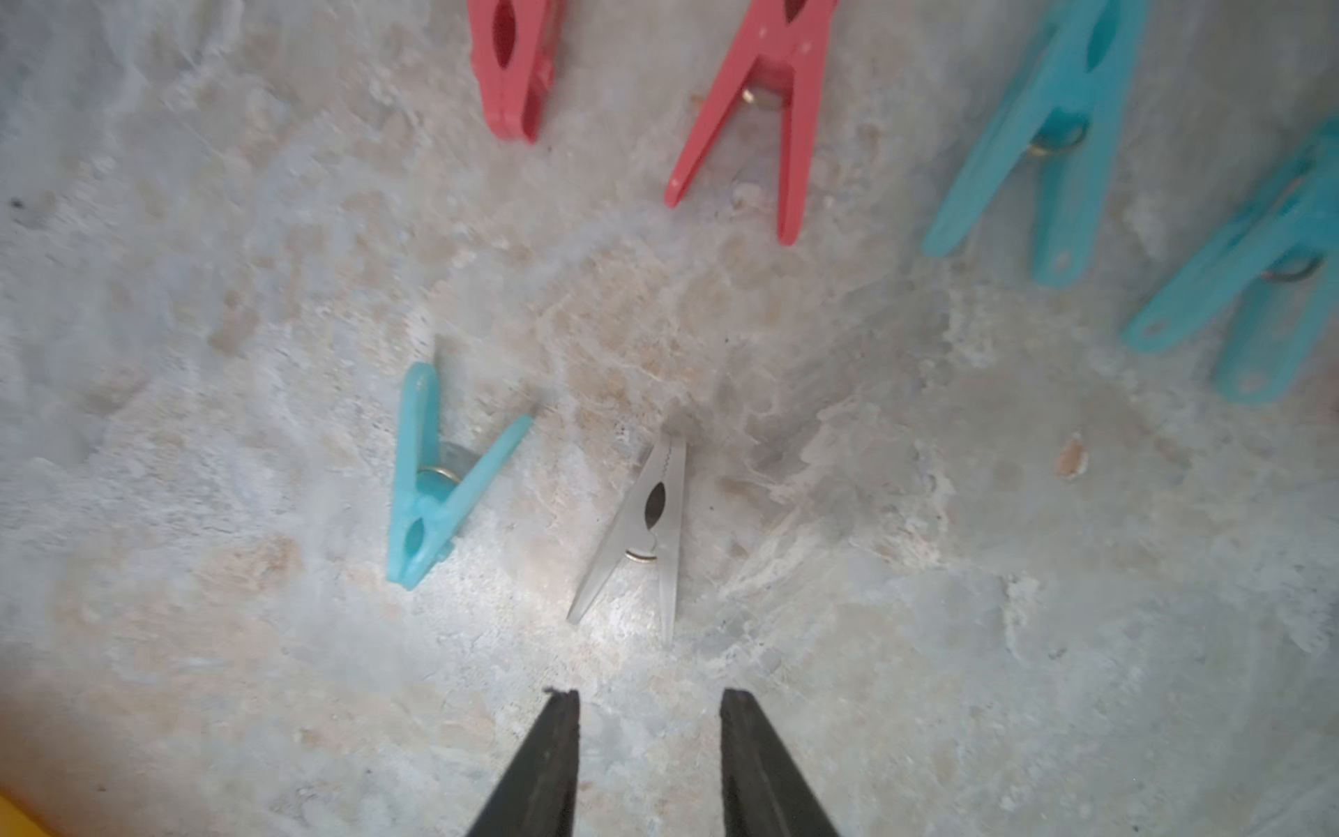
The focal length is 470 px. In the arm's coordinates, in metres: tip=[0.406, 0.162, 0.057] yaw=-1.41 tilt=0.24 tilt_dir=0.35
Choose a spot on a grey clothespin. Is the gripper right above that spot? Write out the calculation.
Grey clothespin: at (648, 536)
Spot straight below the gripper: (661, 593)
Error right in the picture: about -0.004 m
Error up in the picture: about 0.017 m
Picture right, in the arm's axes = (cos(yaw), sin(yaw)) = (cos(-1.41), sin(-1.41)) = (0.160, -0.987)
Picture up, in the arm's axes = (-sin(yaw), cos(yaw)) = (0.987, 0.160)
Move = error right * picture right + error up * picture up = -0.004 * (0.160, -0.987) + 0.017 * (0.987, 0.160) = (0.016, 0.007) m
Goal = tip + move = (0.406, 0.162) + (0.016, 0.007) = (0.422, 0.169) m
Distance to move = sqrt(0.016^2 + 0.007^2) = 0.017 m
Lined up (within 0.02 m)? 0.017 < 0.02, so yes
